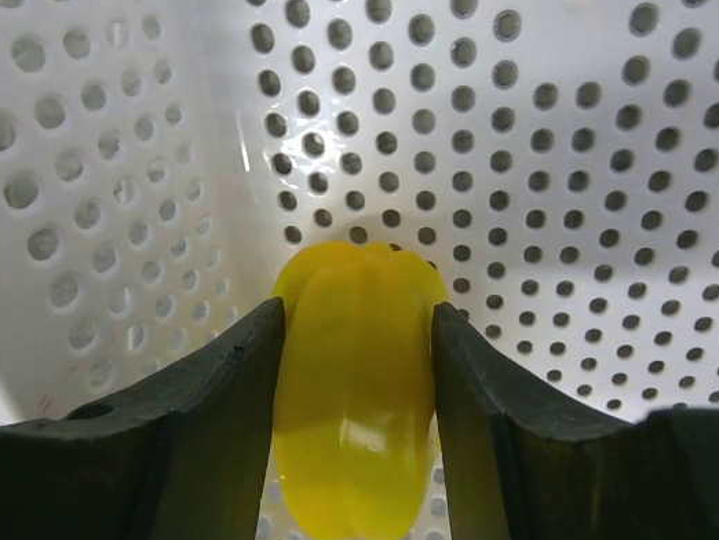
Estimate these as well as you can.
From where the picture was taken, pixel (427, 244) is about 17cm away.
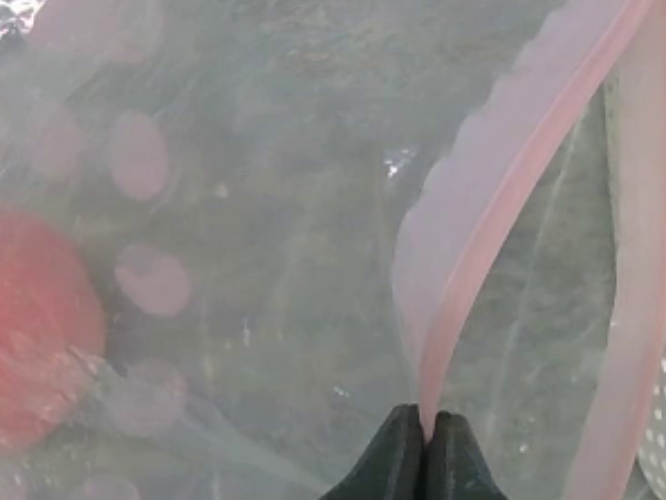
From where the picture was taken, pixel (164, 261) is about 35cm away.
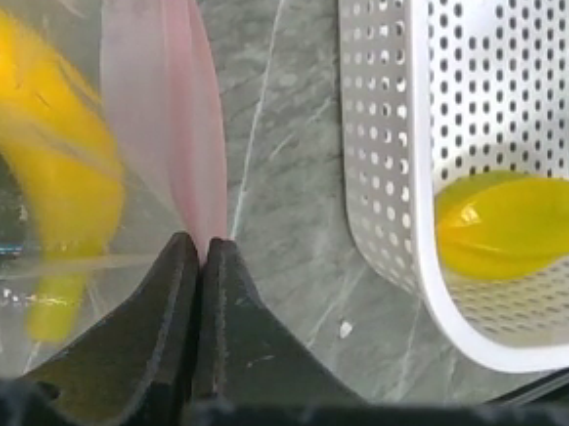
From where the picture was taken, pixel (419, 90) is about 30cm away.
